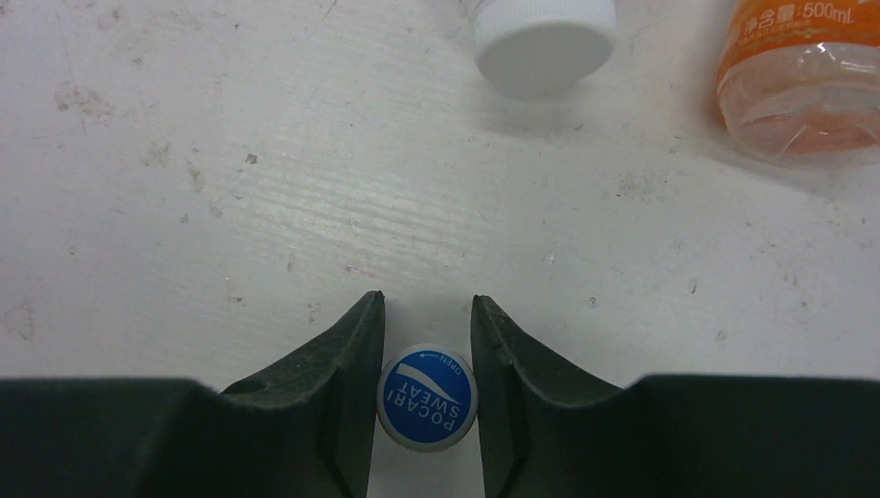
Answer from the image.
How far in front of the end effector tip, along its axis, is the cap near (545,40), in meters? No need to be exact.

0.04

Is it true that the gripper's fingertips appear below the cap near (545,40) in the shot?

yes

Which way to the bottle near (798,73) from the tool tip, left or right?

right

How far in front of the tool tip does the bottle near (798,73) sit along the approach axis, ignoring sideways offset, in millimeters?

37

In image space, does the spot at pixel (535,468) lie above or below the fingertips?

below

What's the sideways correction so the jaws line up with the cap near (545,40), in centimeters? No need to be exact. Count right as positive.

3

